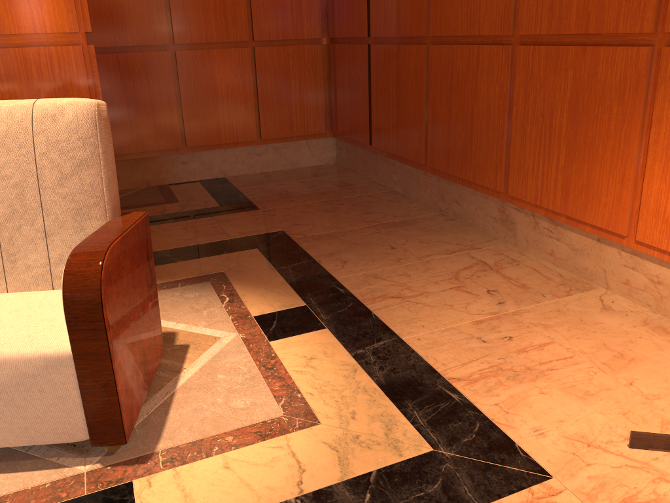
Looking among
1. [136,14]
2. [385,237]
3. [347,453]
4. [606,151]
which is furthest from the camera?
[136,14]

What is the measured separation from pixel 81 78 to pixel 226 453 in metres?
1.57

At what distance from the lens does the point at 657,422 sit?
1.73m

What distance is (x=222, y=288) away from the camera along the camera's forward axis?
2.76m

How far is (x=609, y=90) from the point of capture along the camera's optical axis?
2365 millimetres

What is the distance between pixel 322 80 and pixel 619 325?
11.2 ft

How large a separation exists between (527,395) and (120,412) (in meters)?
1.25

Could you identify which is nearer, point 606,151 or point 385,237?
point 606,151

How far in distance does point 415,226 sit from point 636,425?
6.36 feet

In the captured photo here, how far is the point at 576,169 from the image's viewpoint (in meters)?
2.59

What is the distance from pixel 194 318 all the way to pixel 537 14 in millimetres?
2061

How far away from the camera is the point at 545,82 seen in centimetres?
269

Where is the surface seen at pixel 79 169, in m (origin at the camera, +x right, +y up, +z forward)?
(-0.81, 0.19, 1.84)

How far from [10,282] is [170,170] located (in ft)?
9.73

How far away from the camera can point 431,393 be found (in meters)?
1.91

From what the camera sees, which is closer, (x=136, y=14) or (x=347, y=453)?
(x=347, y=453)

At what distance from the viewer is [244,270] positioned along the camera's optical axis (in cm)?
297

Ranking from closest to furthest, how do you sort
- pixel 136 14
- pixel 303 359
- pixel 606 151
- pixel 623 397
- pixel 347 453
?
pixel 347 453 < pixel 623 397 < pixel 303 359 < pixel 606 151 < pixel 136 14

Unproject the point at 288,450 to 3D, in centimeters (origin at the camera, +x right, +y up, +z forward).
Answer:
(-13, -64, 167)

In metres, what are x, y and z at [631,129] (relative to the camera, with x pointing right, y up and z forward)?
(1.18, 0.39, 2.30)

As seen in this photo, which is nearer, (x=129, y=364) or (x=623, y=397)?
(x=129, y=364)

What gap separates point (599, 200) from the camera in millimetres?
2501

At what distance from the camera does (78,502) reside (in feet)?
4.96
